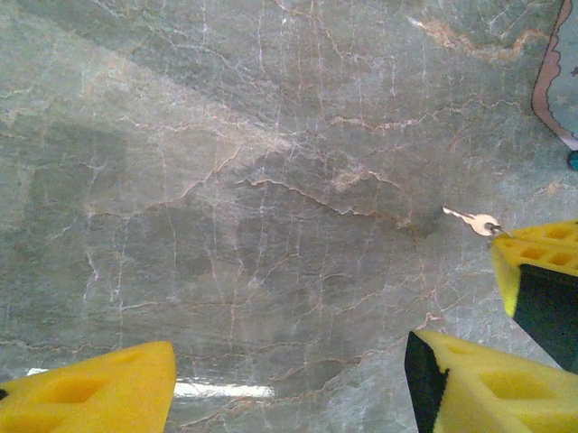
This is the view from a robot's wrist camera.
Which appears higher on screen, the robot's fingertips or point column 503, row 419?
the robot's fingertips
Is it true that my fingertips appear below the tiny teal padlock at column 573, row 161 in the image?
yes
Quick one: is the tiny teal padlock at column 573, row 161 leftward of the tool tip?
no
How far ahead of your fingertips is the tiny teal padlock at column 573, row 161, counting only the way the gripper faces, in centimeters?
roughly 19.7 cm
